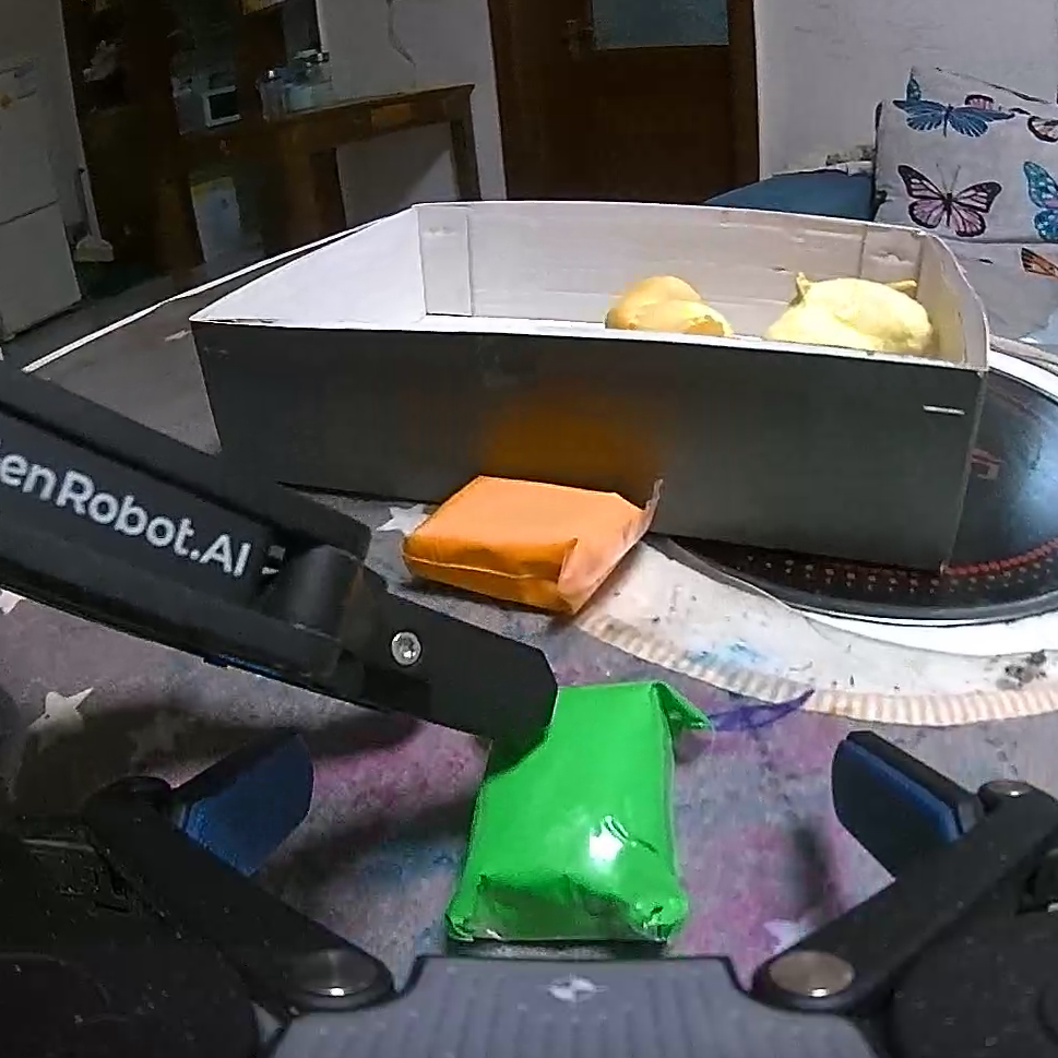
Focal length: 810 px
If the orange packet at (520, 543) and the green packet at (572, 833) were towed in a line straight toward the camera, would the green packet at (572, 833) be in front? -> yes
Would the camera flash's light be weaker by the time it reached the green packet at (572, 833) than at the orange packet at (520, 543)? -> no
If this photo were turned upside down, which would then appear lower in it: the orange packet at (520, 543) or the green packet at (572, 833)? -> the orange packet
